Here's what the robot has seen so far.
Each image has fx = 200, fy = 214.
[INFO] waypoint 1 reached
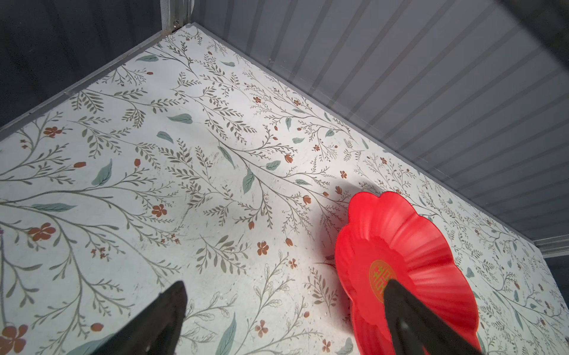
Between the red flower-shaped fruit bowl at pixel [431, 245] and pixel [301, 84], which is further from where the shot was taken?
pixel [301, 84]
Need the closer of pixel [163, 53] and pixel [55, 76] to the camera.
pixel [55, 76]
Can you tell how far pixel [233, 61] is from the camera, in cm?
40.2
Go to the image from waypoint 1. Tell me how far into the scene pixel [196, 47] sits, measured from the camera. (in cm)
37.5
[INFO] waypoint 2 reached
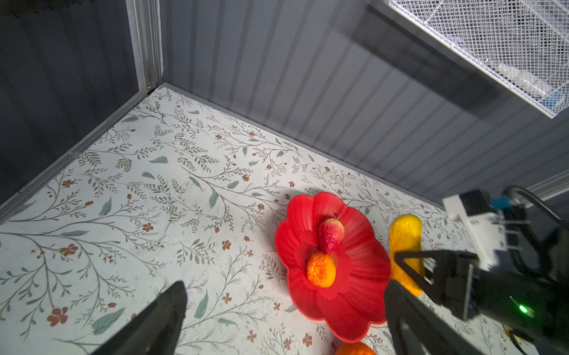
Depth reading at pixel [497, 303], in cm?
22.0
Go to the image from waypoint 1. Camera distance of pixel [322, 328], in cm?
24.2
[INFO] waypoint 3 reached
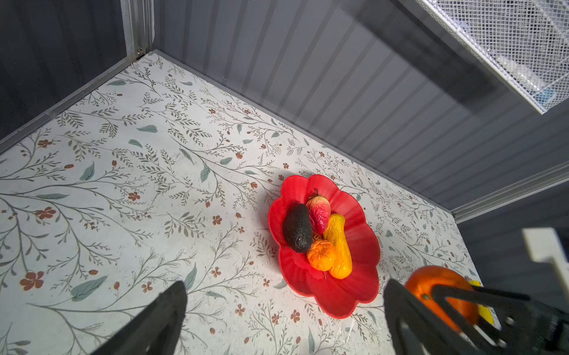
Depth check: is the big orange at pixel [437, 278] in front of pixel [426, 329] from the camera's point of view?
no
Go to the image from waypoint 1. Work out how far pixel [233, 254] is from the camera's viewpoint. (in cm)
23.8
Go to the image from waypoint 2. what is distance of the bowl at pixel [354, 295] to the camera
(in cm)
38.9
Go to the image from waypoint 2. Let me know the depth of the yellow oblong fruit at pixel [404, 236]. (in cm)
32.0
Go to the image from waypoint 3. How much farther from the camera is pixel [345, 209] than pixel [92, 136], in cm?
14.2
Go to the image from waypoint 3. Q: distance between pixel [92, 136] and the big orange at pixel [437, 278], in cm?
53.5
